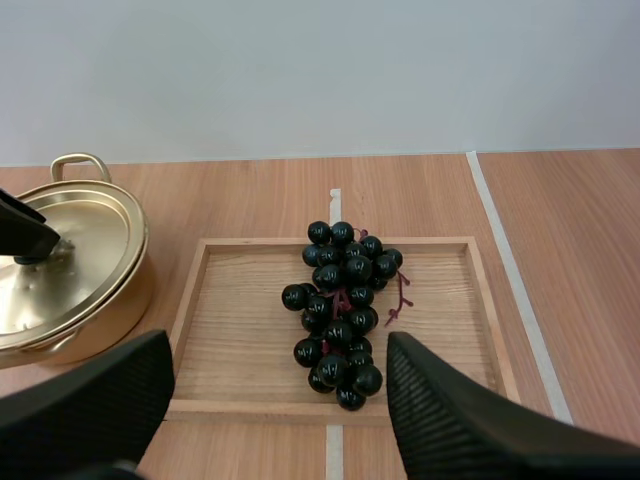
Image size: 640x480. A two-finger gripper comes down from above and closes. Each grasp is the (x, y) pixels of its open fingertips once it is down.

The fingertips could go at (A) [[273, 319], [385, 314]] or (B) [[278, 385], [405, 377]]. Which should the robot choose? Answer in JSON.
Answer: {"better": "A", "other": "off_balance"}

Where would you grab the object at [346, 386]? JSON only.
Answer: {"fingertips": [[274, 324], [384, 306]]}

